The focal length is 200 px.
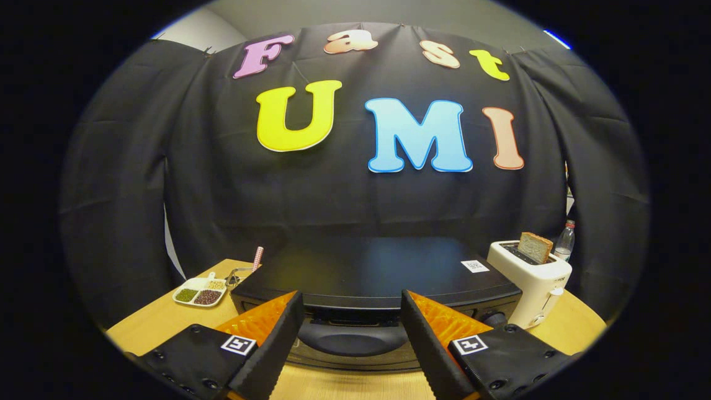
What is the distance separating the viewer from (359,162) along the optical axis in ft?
1.992

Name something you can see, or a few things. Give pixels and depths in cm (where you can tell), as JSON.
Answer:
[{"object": "bottle", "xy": [564, 240]}, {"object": "toaster oven", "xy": [382, 276], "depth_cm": 21.5}, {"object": "small white sticker", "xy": [474, 266], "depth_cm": 21.7}, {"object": "oven door handle", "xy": [351, 342]}, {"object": "white toaster", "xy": [533, 283]}]

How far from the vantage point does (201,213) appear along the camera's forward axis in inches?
24.88

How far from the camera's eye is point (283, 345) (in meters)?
0.076

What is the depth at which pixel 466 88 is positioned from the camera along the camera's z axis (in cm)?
57.0

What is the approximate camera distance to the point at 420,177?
60.1 centimetres

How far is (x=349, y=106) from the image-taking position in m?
0.599

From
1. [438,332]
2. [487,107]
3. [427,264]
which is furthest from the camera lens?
[487,107]

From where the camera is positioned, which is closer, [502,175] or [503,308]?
[503,308]

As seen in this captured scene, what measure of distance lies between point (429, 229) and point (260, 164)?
61.8 cm

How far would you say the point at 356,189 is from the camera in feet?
2.008

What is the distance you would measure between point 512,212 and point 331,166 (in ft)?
2.278

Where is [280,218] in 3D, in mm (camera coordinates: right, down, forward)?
(-247, 68, 626)

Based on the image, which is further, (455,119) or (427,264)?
(455,119)

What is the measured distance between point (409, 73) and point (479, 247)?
30.90 inches

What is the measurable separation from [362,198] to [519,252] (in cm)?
47.2

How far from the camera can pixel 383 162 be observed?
23.76 inches

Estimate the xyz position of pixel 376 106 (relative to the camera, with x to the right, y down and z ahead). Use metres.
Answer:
(0.068, -0.359, 0.594)
